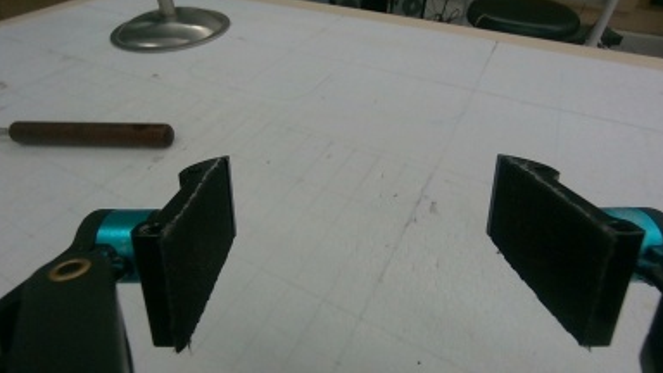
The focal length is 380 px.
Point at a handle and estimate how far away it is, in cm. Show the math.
Position in the image: (42, 133)
Edges: (9, 133), (173, 135)
Size in the image = √((173 − 9)² + (135 − 133)²) = 164 px
Actual size ≈ 12.7 cm
Depth = focal length × actual size ÷ size in the image = 380 × 12.7 ÷ 164 = 29.4 cm
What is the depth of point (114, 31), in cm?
47.0
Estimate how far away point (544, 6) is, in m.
1.143
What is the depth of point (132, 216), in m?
0.078
